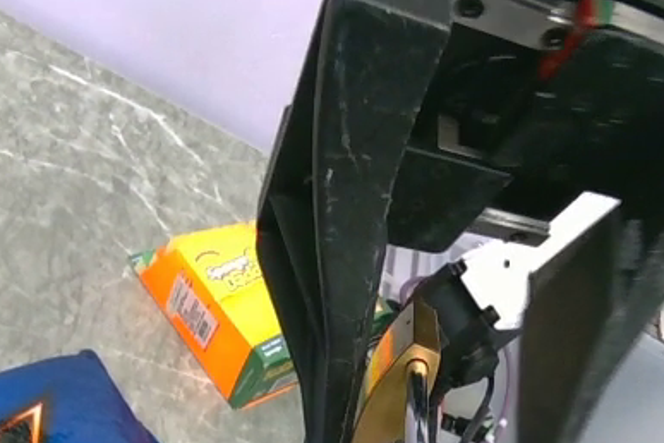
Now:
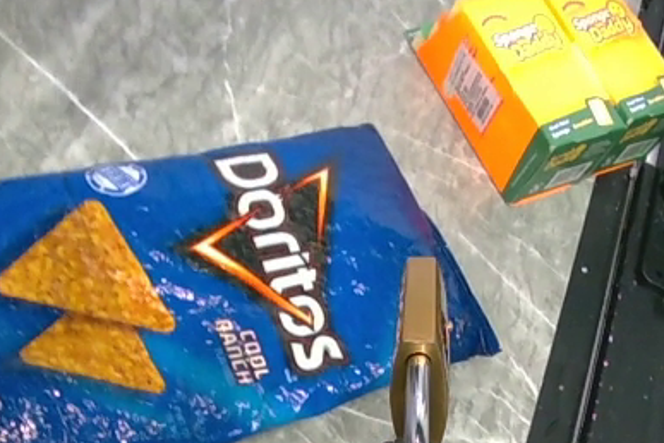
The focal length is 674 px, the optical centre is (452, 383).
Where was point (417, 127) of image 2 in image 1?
[142, 346]
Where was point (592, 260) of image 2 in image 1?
out of view
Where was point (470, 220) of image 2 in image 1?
[198, 429]
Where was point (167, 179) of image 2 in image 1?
out of view
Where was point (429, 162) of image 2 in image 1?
[155, 377]
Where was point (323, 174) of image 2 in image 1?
[36, 410]
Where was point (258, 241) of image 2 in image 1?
out of view
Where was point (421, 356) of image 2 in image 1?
moved
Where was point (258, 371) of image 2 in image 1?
out of view
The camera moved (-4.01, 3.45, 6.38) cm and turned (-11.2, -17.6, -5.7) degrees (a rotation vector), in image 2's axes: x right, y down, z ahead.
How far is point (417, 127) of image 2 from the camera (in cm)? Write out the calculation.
Same point in image 1: (142, 346)
Lens distortion: small
Corrected for the turn = (142, 346) rotated by (11.2, 17.6, 5.7) degrees = (374, 200)
Shift in y = 200 - 127 = 73 px
Pixels from centre = 200 - 383 = -183 px
Depth = (focal length × move down - pixels from centre × move ahead) / shift = (674 × 3.45 - (-183) × 6.38) / 73 = (2325.3 - (-1167.54)) / 73 = 3492.84 / 73 = 47.8 cm
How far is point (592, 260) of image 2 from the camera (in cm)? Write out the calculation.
Same point in image 1: out of view, so can't triangulate
Estimated depth ≈ 50.3 cm
